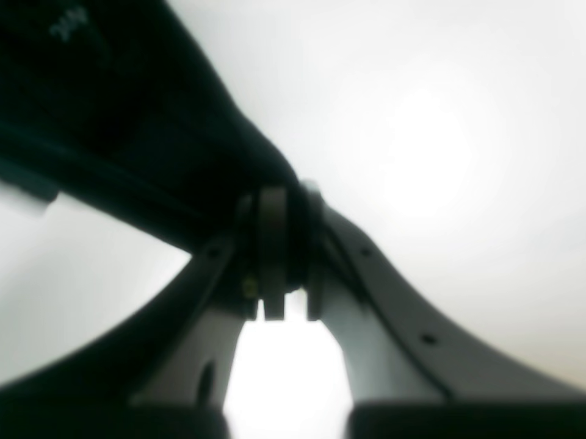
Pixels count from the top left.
For this image, determine the depth of pixel (x=11, y=292). No need to be exact. Tell me briefly.
Answer:
Relative to the camera, pixel (x=11, y=292) sits at a depth of 35 cm.
For this image, determine the depth of pixel (x=470, y=412). No need to be exact. Tell me briefly.
Answer:
Relative to the camera, pixel (x=470, y=412) sits at a depth of 4 cm.
For this image, determine the depth of pixel (x=33, y=350). No need to be exact. Tell me briefly.
Answer:
Relative to the camera, pixel (x=33, y=350) sits at a depth of 35 cm.
For this image, determine the depth of pixel (x=98, y=293). No need to be exact. Tell me briefly.
Answer:
Relative to the camera, pixel (x=98, y=293) sits at a depth of 41 cm.
For this image, determine the depth of pixel (x=52, y=333). No need to be exact. Tell me briefly.
Answer:
Relative to the camera, pixel (x=52, y=333) sits at a depth of 37 cm.
For this image, determine the depth of pixel (x=85, y=305). No need to be exact. Tell me briefly.
Answer:
Relative to the camera, pixel (x=85, y=305) sits at a depth of 40 cm.
Measure how far pixel (x=11, y=292) and pixel (x=83, y=260) are from each other. No need to be exact. Tell me briefly.
Answer:
Measured in 3D, the distance from pixel (x=11, y=292) to pixel (x=83, y=260) is 8 cm.
